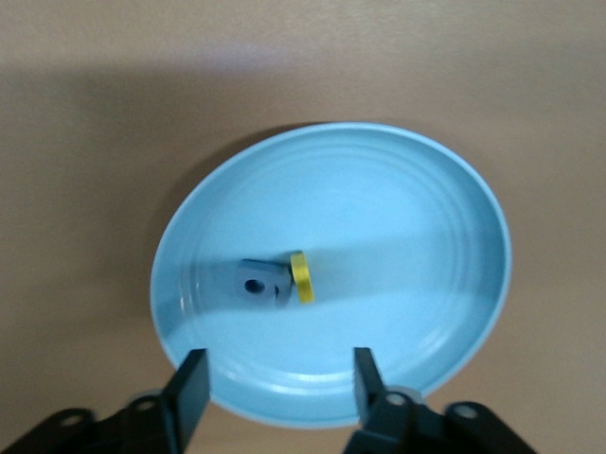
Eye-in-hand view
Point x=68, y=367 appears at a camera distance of 23.0 cm.
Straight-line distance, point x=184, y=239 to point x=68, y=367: 13.0 cm.
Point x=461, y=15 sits 16.9 cm from the camera.
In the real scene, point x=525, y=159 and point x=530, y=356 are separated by 15.7 cm, point to point.
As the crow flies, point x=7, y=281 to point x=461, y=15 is 27.2 cm.
